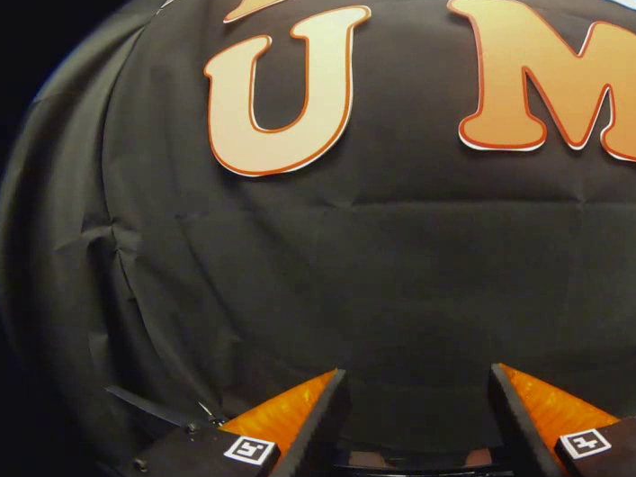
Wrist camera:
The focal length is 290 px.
Please tell me the depth of the spot at pixel (406, 263) as seen from the camera. Use centimeters. Reply in plain English. In this image, the depth of the spot at pixel (406, 263) is roughly 42.4 centimetres.
I'm trying to tell which is farther from the camera, the spot at pixel (291, 217) or the spot at pixel (430, 189). Reply in plain English. Between the spot at pixel (291, 217) and the spot at pixel (430, 189), the object deeper in the scene is the spot at pixel (291, 217).
Distance of the spot at pixel (544, 106) from camera < 20 centimetres? Reply YES or NO. NO
What's the depth of the spot at pixel (208, 295) in this frame? Use centimeters. Reply in plain English. In camera coordinates, the spot at pixel (208, 295) has a depth of 63.5 centimetres.
In this photo, does the spot at pixel (506, 357) lie less than 90 centimetres from the point the shot was taken from? Reply YES or NO. YES
How far from the camera would you say the spot at pixel (388, 185) is? Use centimeters. Reply in plain English. The spot at pixel (388, 185) appears at a camera distance of 40.4 centimetres.
